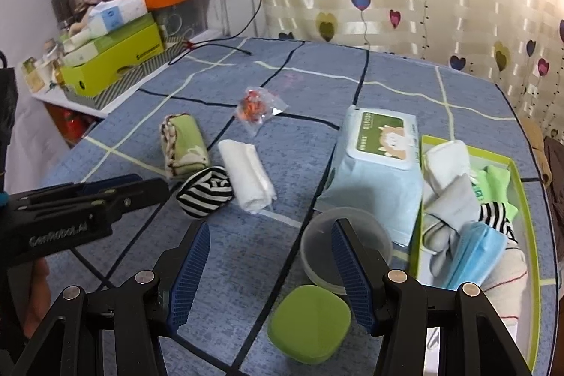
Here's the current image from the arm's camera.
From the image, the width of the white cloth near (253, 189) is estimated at 4.0cm.
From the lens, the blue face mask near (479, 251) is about 13.8cm away.
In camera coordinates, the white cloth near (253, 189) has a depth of 26.8cm.
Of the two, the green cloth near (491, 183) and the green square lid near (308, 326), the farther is the green cloth.
